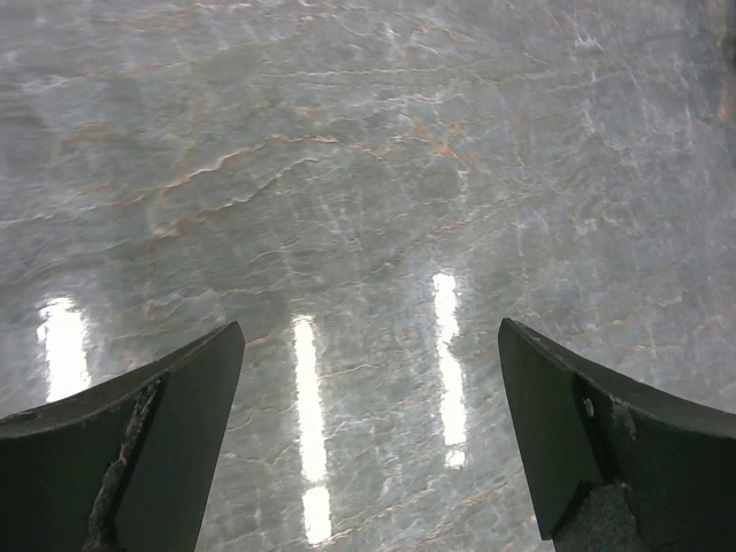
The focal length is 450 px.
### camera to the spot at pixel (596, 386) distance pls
90 millimeters

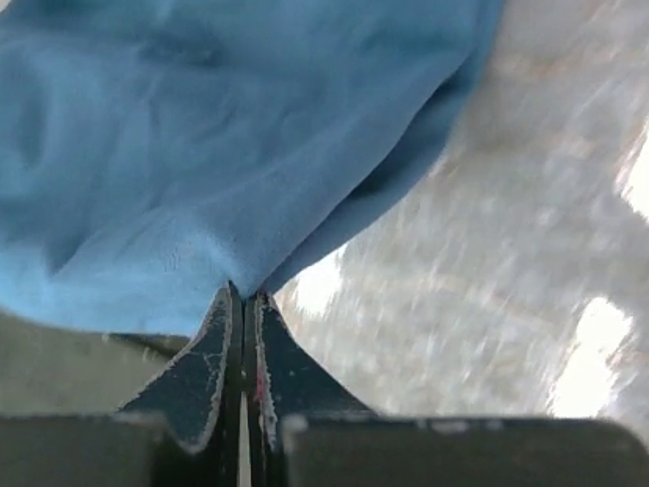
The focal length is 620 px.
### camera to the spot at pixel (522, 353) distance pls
267 millimeters

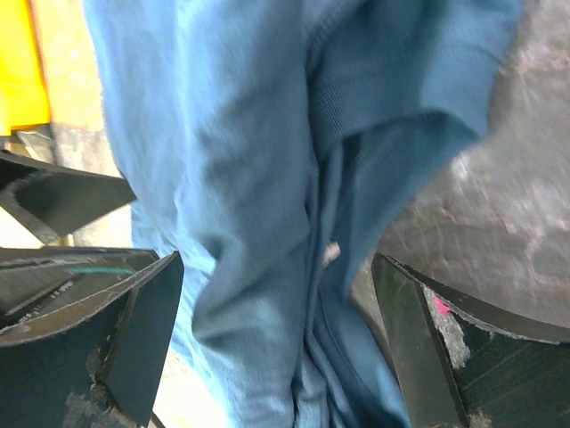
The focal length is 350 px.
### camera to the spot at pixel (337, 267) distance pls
161 millimeters

